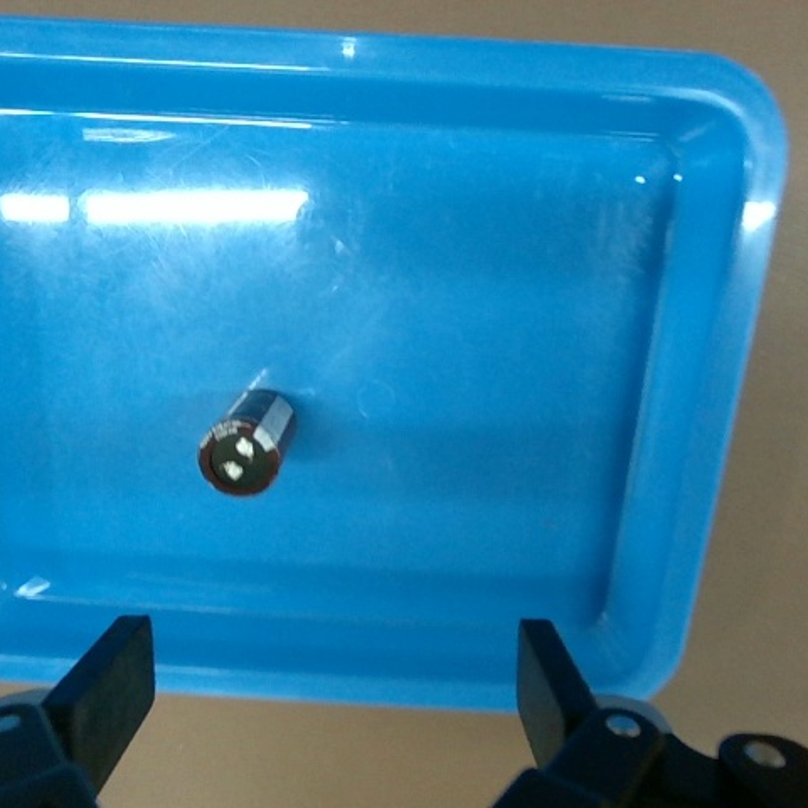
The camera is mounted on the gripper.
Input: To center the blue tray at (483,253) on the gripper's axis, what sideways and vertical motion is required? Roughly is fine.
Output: It's 0.05 meters to the right and 0.12 meters up.
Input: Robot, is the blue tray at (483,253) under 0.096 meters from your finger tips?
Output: No.
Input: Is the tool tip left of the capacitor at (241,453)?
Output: No.
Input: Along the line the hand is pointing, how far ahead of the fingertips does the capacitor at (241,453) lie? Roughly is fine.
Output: Estimated 0.08 meters.
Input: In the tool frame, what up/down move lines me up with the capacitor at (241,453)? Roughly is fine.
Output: In the gripper's own frame, the vertical correction needed to align with the capacitor at (241,453) is 0.04 meters up.
